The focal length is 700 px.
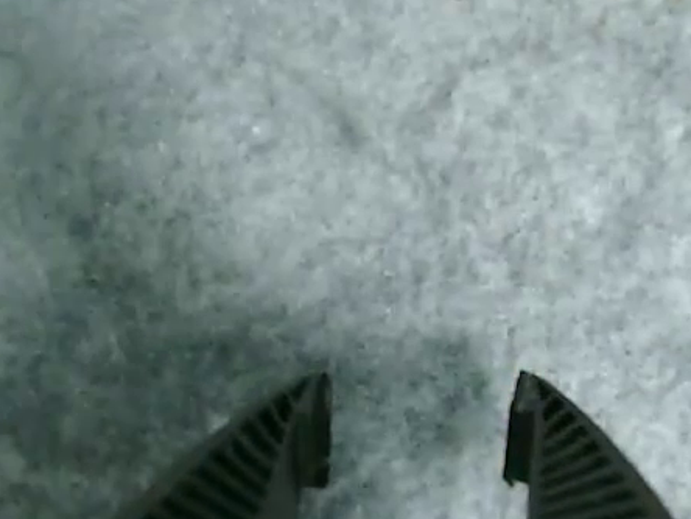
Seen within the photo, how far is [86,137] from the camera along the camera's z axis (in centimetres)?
14.8

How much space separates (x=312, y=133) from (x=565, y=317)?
62 mm

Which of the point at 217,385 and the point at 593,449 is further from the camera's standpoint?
the point at 217,385

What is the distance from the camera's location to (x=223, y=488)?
9.8 cm

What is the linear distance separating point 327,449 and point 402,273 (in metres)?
0.037

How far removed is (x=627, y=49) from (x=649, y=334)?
0.058 m

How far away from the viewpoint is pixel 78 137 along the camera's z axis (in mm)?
148

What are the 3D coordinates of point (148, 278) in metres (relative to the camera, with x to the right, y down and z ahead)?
(-0.039, 0.004, 0.142)

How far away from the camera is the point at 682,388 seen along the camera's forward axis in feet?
0.418

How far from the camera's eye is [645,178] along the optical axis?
135 millimetres

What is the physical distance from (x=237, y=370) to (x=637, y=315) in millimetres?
77

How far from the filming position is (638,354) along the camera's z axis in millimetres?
129

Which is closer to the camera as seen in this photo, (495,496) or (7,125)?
(495,496)

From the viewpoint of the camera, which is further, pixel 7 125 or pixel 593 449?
pixel 7 125

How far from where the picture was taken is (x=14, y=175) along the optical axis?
0.148 m

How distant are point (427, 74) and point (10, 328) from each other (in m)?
0.097

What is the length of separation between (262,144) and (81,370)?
0.057 meters

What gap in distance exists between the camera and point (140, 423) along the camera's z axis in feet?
0.450

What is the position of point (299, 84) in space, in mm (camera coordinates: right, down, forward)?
(-9, -36, 145)

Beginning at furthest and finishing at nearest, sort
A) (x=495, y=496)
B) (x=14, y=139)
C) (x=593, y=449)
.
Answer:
1. (x=14, y=139)
2. (x=495, y=496)
3. (x=593, y=449)

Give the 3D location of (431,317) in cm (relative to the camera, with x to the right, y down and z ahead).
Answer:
(1.7, 1.1, 13.5)

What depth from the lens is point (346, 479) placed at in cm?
13.1

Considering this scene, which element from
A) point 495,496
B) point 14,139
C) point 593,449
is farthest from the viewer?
point 14,139
